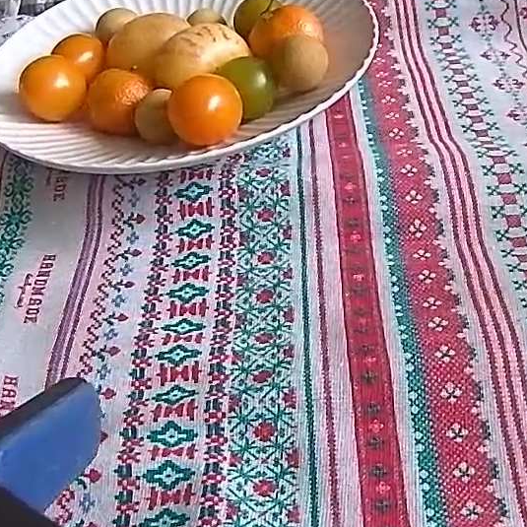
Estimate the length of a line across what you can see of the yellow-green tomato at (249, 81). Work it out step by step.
Real size ≈ 2.9 cm
Endpoints: (237, 58), (267, 112)
Size in pixels = √((267 - 237)² + (112 - 58)²) = 62 px
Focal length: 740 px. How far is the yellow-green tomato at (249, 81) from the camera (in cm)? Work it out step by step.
Depth = focal length × real size / size in pixels = 740 × 2.9 / 62 = 34.6 cm
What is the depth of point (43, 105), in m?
0.342
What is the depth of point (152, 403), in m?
0.251
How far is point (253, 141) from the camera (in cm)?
30.0
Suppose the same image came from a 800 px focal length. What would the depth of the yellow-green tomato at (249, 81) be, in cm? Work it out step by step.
Depth = focal length × real size / size in pixels = 800 × 2.9 / 62 = 37.4 cm
